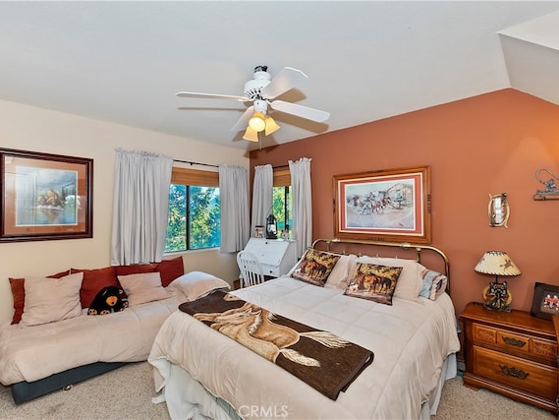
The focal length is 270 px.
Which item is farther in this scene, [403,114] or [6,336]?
[403,114]

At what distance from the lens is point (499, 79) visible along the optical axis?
2.34 m

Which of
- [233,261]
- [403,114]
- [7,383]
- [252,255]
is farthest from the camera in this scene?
[233,261]

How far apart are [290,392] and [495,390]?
198 cm

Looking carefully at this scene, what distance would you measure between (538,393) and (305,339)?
6.16 feet

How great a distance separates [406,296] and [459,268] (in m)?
0.73

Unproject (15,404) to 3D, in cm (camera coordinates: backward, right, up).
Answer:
(-204, -208, -153)

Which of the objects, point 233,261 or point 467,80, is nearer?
point 467,80

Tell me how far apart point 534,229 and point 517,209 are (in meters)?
0.21

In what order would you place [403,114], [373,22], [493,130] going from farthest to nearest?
[403,114], [493,130], [373,22]

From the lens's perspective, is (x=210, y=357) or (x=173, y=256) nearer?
(x=210, y=357)

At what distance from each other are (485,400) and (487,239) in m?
1.33

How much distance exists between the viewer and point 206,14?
58.3 inches

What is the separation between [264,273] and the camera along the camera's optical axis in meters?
3.74

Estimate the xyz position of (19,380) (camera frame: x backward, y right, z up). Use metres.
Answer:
(-2.00, -2.01, -1.31)

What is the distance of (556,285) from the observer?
90.6 inches

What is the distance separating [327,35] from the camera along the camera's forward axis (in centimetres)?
171

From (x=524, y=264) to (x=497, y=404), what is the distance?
115cm

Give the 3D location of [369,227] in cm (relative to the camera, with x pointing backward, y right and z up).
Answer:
(-335, 109, -22)

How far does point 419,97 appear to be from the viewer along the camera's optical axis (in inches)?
106

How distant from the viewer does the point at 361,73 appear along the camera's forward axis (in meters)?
2.19

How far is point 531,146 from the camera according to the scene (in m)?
2.41

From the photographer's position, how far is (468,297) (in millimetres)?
2717
